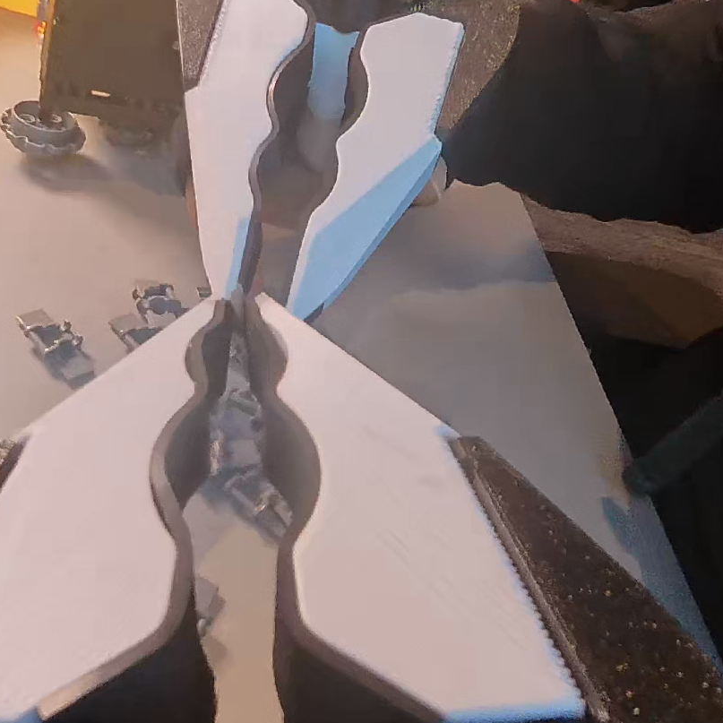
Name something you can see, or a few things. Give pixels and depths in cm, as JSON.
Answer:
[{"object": "black sleeve", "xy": [649, 95], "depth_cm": 36.9}]

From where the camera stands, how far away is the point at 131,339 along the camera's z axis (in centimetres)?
27.2

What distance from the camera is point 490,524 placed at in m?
0.087

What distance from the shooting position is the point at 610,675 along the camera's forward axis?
0.071 meters

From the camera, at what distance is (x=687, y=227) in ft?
1.411

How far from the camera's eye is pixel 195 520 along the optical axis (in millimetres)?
228

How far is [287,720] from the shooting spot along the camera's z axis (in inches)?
7.46

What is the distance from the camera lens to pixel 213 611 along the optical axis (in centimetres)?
20.8

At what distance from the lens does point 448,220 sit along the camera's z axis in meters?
0.433
